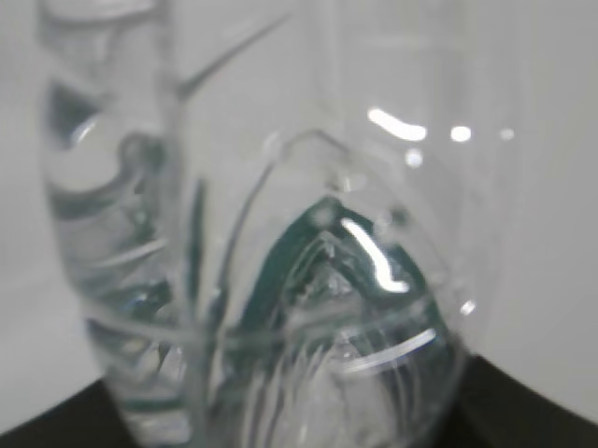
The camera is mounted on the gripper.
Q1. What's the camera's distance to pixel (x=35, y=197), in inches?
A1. ~9.5 in.

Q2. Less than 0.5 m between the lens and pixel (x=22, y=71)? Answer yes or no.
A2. Yes.

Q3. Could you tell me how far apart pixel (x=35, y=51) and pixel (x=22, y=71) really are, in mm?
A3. ~14 mm.

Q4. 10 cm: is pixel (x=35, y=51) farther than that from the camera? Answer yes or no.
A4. Yes.

